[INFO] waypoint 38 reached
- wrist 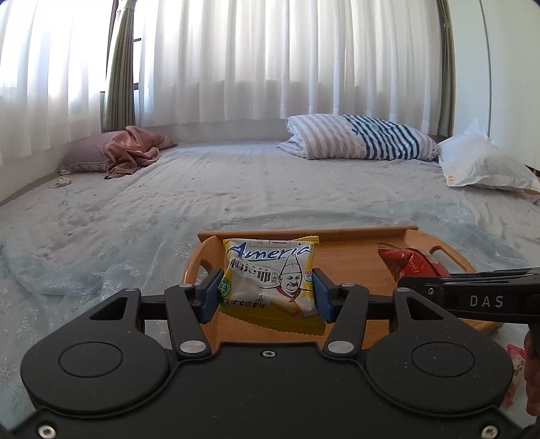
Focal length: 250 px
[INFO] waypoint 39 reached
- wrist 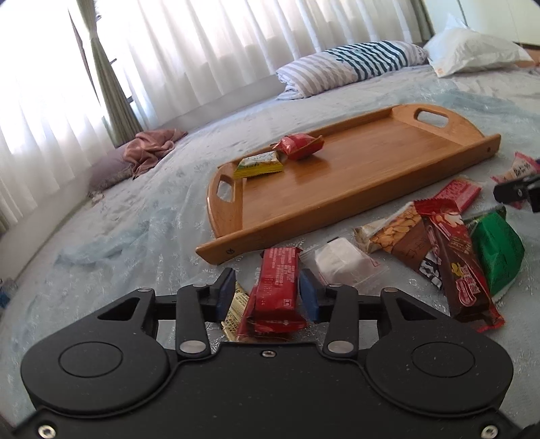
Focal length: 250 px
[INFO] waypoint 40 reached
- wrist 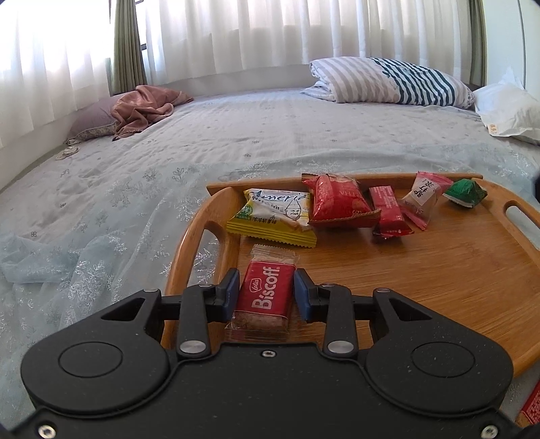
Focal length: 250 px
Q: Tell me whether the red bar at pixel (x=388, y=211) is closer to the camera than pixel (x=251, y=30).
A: yes
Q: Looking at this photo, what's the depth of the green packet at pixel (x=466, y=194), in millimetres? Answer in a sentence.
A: I'd estimate 218 millimetres.
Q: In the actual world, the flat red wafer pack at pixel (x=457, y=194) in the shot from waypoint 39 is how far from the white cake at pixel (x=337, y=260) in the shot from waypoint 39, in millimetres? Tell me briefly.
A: approx 135 millimetres
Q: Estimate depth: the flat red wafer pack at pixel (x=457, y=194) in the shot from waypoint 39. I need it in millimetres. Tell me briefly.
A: Estimated at 183 millimetres.
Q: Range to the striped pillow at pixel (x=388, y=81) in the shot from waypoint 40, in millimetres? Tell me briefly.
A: Estimated at 900 millimetres.
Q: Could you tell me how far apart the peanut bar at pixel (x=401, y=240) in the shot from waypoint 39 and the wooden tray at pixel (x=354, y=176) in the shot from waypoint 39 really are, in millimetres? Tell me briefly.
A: Roughly 138 millimetres in a straight line.
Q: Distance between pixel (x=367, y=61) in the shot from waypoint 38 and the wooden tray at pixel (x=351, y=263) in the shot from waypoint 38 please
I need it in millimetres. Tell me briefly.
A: Straight line: 1619 millimetres.
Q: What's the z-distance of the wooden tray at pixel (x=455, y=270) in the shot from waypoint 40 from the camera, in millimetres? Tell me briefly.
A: Maybe 162 millimetres.
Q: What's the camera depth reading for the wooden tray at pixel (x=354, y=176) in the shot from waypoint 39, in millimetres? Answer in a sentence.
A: Its depth is about 282 millimetres.
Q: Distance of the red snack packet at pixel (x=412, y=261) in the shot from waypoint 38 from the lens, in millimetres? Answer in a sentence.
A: The depth is 177 millimetres.
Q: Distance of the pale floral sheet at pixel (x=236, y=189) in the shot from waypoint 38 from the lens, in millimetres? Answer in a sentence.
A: The camera is 659 millimetres from the pale floral sheet at pixel (x=236, y=189) in the shot from waypoint 38.
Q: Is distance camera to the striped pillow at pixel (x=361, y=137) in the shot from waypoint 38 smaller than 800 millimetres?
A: no
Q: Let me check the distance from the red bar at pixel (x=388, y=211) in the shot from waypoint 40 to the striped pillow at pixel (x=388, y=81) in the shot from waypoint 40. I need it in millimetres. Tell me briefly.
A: Somewhere around 985 millimetres.
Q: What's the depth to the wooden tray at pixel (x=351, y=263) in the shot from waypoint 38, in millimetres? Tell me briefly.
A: Depth: 333 millimetres.
